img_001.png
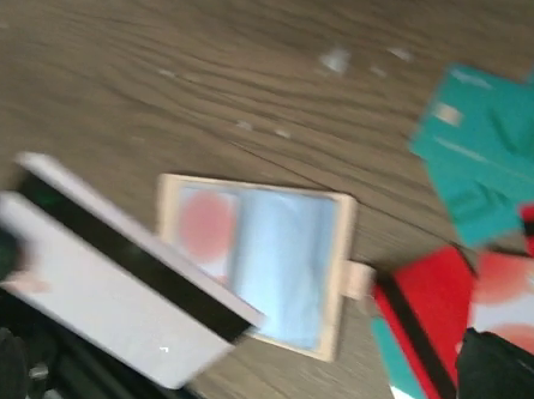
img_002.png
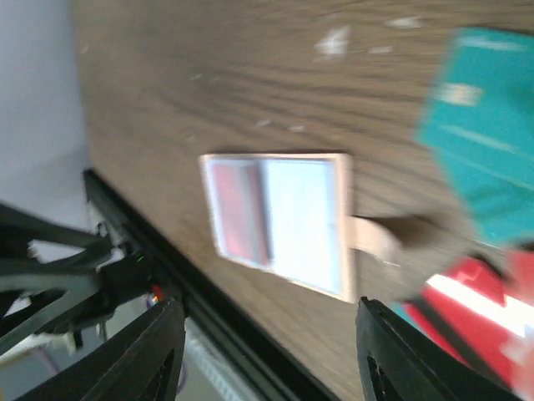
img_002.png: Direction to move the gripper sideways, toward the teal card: right.
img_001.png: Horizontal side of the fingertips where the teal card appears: right
